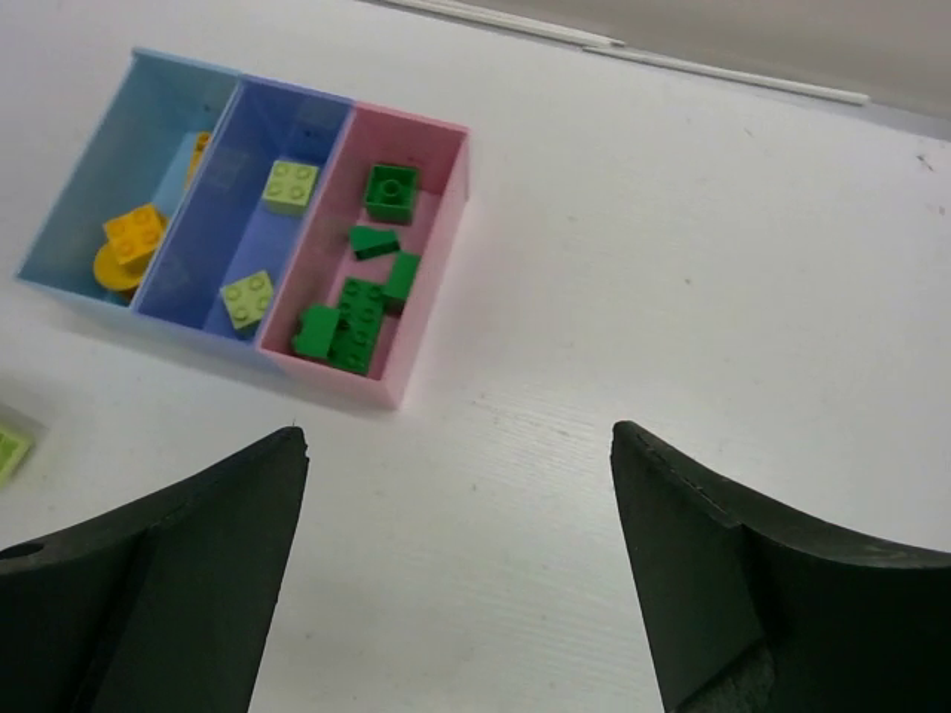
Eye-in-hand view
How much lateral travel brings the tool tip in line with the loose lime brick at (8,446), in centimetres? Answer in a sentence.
Centering the tool tip on the loose lime brick at (8,446) calls for a sideways translation of 28.1 centimetres to the left.

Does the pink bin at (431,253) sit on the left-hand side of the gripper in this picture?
yes

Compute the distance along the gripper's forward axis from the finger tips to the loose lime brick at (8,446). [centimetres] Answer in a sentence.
The approach depth from the fingertips to the loose lime brick at (8,446) is about 10.8 centimetres.

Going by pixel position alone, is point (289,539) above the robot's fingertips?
No.

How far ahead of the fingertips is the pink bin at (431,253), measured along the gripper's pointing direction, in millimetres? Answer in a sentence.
Along where the gripper points, the separation between its tips and the pink bin at (431,253) is 189 millimetres.

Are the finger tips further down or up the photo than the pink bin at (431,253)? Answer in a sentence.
The finger tips are further down in the photo.

